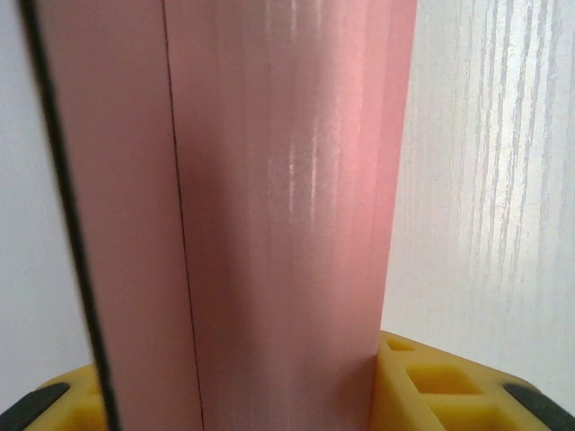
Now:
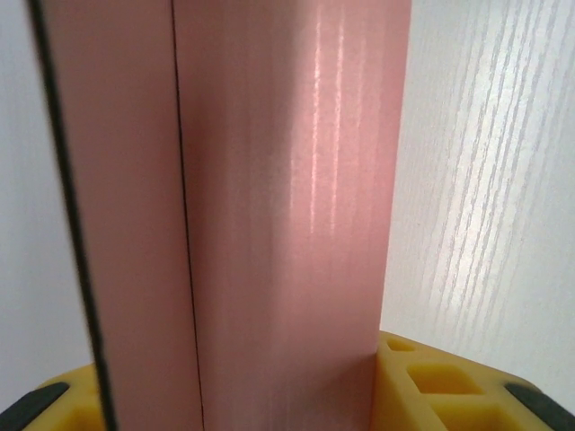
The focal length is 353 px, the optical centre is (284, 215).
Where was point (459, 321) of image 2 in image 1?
[470, 259]
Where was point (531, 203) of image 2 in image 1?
[529, 115]
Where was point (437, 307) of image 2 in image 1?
[443, 247]
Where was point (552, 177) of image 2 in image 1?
[548, 81]
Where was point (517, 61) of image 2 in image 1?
out of view
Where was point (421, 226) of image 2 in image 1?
[410, 163]
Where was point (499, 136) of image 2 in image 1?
[479, 48]
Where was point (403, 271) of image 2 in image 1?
[400, 214]
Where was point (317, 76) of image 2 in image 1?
moved
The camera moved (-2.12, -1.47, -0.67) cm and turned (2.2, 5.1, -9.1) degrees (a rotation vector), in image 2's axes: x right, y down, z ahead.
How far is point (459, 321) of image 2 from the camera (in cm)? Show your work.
Match in image 1: (470, 259)
Lens distortion: small
Corrected for the turn = (470, 259) rotated by (-2.2, -5.1, 9.1) degrees = (423, 296)
Disparity in x = 423 - 459 = -36 px
Pixels from centre = 423 - 284 = 139 px
Depth = (focal length * move right - pixels from centre * move ahead) / disparity = (353 * (-2.12) - 139 * (-0.67)) / (-36) = (-748.36 - (-93.13)) / (-36) = -655.23 / (-36) = 18.2 cm
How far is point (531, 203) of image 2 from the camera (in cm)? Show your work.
Match in image 1: (529, 115)
Lens distortion: small
Corrected for the turn = (529, 115) rotated by (-2.2, -5.1, 9.1) degrees = (494, 169)
Disparity in x = 494 - 531 = -37 px
Pixels from centre = 494 - 284 = 210 px
Depth = (focal length * move right - pixels from centre * move ahead) / disparity = (353 * (-2.12) - 210 * (-0.67)) / (-37) = (-748.36 - (-140.7)) / (-37) = -607.66 / (-37) = 16.4 cm
